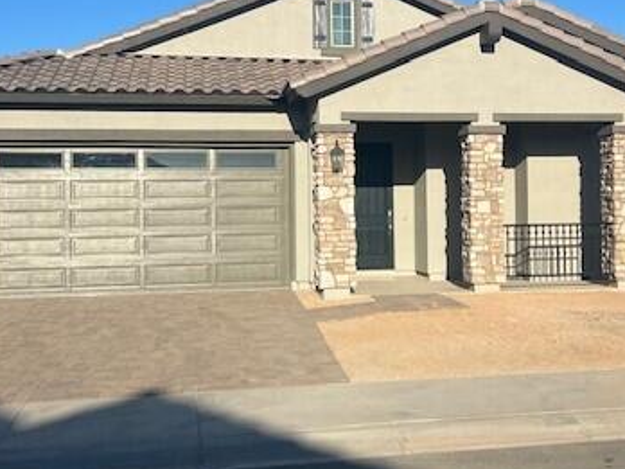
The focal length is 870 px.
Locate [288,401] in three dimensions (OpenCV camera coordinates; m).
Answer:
(-0.22, 1.57, 8.21)

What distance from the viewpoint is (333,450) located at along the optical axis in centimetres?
696

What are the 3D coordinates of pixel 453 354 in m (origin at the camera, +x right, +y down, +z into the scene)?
(1.65, 1.40, 10.10)

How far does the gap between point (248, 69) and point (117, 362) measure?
8554 millimetres

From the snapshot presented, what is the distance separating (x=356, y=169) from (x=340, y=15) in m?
3.90

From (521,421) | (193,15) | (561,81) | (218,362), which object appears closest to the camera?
(521,421)

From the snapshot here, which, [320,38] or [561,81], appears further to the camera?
[320,38]

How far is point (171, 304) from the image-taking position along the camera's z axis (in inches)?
557

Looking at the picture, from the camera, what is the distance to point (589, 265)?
54.9 ft

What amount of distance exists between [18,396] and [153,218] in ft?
22.8

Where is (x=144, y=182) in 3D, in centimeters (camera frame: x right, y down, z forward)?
(-294, -92, 1532)

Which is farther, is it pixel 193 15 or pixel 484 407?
pixel 193 15

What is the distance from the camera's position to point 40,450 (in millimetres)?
6995

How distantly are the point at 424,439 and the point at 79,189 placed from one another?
975 centimetres

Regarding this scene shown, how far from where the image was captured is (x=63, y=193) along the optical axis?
1513 centimetres

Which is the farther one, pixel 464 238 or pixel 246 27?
pixel 246 27

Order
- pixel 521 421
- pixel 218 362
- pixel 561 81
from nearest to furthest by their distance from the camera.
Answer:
pixel 521 421
pixel 218 362
pixel 561 81

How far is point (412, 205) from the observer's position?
17.0 metres

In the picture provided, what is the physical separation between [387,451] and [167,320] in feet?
20.7

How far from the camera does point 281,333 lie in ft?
38.1

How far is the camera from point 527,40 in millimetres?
14708

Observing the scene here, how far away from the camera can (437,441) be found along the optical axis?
710 centimetres

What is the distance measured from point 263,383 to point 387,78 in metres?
7.08
